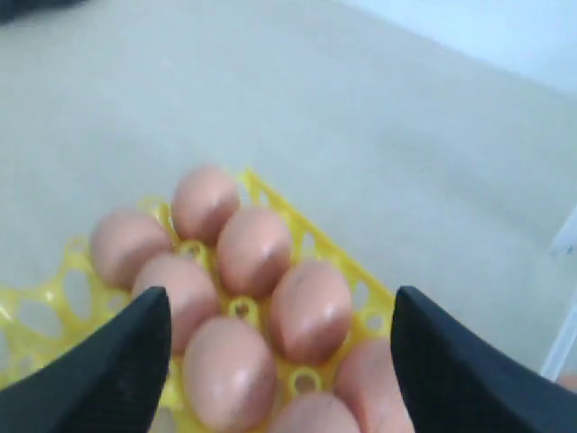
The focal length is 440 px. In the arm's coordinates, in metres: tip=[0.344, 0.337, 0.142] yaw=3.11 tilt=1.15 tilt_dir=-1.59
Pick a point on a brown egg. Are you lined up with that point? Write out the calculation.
Brown egg: pixel (311, 301)
Where the gripper would land if lowered straight down: (287, 426)
Gap right in the picture ≈ 0.011 m
Gap up in the picture ≈ 0.053 m
Picture right, in the arm's axes = (cos(yaw), sin(yaw)) = (cos(3.11), sin(3.11)) = (-1.000, 0.032)
Picture up, in the arm's axes = (-sin(yaw), cos(yaw)) = (-0.032, -1.000)
Move = gap right × picture right + gap up × picture up = 0.011 × (-1.000, 0.032) + 0.053 × (-0.032, -1.000) = (-0.013, -0.053) m
New position = tip + move = (0.344, 0.337) + (-0.013, -0.053) = (0.331, 0.284) m
Distance to move = √((-0.013)² + (-0.053)²) = 0.055 m
Lined up (within 0.02 m)? 0.055 ≥ 0.02, so no
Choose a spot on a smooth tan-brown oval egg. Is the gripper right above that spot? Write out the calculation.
Smooth tan-brown oval egg: pixel (129, 236)
Where the gripper would land if lowered straight down: (287, 426)
Gap right in the picture ≈ -0.085 m
Gap up in the picture ≈ 0.092 m
Picture right, in the arm's axes = (cos(yaw), sin(yaw)) = (cos(3.11), sin(3.11)) = (-1.000, 0.032)
Picture up, in the arm's axes = (-sin(yaw), cos(yaw)) = (-0.032, -1.000)
Move = gap right × picture right + gap up × picture up = -0.085 × (-1.000, 0.032) + 0.092 × (-0.032, -1.000) = (0.082, -0.095) m
New position = tip + move = (0.344, 0.337) + (0.082, -0.095) = (0.426, 0.242) m
Distance to move = √(0.082² + (-0.095)²) = 0.125 m
Lined up (within 0.02 m)? 0.125 ≥ 0.02, so no
